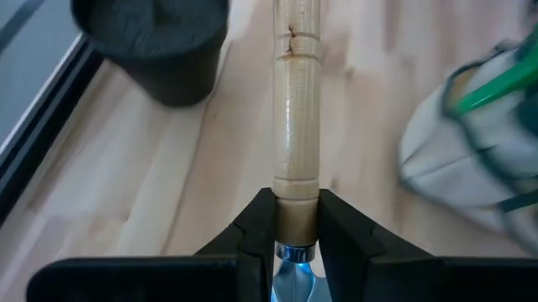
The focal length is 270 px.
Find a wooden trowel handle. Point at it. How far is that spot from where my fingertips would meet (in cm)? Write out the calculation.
Where the fingertips would meet: pixel (296, 200), depth ≈ 11.0 cm
Wooden trowel handle: pixel (296, 75), depth ≈ 9.3 cm
Ahead = object depth - fingertip depth = 9.3 - 11.0 = -1.7 cm
Right of the fingertips ≈ -0.2 cm
Down from the fingertips ≈ -4.6 cm
Total distance = √(ahead² + right² + down²) = √((-1.7)² + (-0.2)² + (-4.6)²) = 4.9 cm
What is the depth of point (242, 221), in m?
0.076
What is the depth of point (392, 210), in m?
0.270
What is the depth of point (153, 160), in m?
0.264
